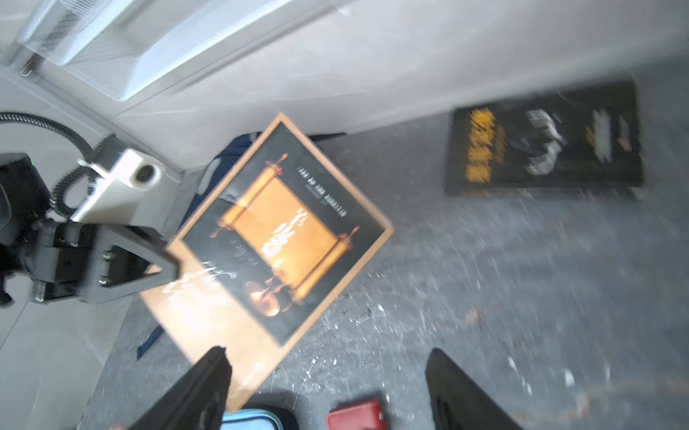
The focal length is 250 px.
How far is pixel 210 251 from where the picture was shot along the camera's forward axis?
0.219m

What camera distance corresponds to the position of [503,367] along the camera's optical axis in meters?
0.302

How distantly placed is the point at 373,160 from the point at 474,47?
228 mm

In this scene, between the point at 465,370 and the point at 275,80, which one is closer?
the point at 465,370

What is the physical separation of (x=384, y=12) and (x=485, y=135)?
0.231 meters

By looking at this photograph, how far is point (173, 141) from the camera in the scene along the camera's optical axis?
0.734 meters

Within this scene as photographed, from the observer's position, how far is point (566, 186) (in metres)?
0.336

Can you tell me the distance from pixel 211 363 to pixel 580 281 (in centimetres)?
38.5

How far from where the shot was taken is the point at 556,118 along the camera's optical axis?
0.366 meters

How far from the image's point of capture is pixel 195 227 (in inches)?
8.69

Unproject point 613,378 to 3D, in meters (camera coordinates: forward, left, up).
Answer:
(0.268, -0.262, -0.150)

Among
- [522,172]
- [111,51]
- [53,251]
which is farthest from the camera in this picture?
[111,51]

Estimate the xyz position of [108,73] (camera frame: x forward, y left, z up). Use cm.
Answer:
(43.3, 43.4, 24.4)

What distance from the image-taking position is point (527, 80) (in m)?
0.439

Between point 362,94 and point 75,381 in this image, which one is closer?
point 362,94

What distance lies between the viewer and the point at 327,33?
0.417 m

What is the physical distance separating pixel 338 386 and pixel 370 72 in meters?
0.491

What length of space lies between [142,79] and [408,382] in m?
0.600

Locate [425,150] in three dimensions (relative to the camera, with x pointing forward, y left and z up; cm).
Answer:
(45.8, -14.1, 10.7)

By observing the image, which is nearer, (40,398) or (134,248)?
(134,248)

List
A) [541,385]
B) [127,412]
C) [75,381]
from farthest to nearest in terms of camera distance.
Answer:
[75,381] → [127,412] → [541,385]

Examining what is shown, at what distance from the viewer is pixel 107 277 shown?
8.36 inches

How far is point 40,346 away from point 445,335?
897 mm
